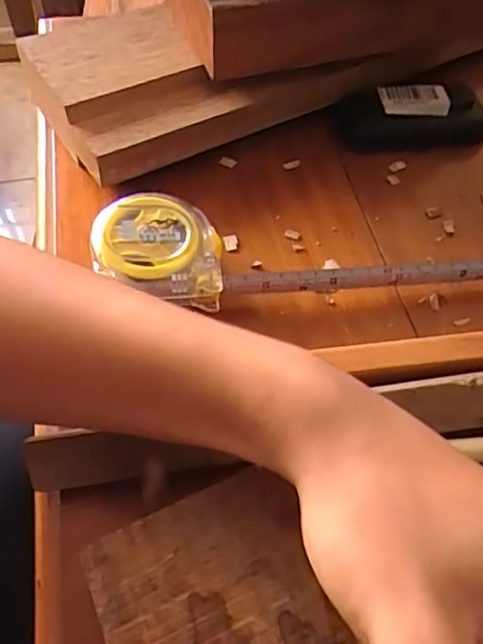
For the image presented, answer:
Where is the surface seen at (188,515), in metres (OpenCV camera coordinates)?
(-0.021, 0.076, 0.221)

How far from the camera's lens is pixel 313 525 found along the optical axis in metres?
0.168

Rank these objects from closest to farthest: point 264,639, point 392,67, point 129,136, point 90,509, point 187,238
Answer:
point 264,639, point 90,509, point 187,238, point 129,136, point 392,67

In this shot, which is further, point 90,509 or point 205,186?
point 205,186

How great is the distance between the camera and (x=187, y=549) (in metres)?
0.214

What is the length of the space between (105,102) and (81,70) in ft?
0.095

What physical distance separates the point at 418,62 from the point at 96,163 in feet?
0.794

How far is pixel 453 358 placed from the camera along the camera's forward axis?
289 millimetres

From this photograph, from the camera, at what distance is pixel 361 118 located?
1.316ft

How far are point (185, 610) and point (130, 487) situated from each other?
70mm

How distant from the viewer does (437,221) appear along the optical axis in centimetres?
36.8

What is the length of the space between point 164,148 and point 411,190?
16.6 cm

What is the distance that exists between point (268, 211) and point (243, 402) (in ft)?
0.714

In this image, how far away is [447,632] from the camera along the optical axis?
143mm

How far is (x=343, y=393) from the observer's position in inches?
6.97

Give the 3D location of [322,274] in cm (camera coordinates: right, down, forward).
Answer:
(4.5, -2.6, 31.6)

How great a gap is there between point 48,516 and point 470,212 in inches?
12.18

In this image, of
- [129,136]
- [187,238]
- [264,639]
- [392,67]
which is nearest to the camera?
[264,639]

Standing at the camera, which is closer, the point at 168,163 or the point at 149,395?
the point at 149,395

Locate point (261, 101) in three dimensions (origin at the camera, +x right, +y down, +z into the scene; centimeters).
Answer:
(1.3, -14.6, 37.7)

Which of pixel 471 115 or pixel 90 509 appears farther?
pixel 471 115

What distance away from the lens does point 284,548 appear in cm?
21.3

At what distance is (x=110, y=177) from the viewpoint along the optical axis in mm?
357
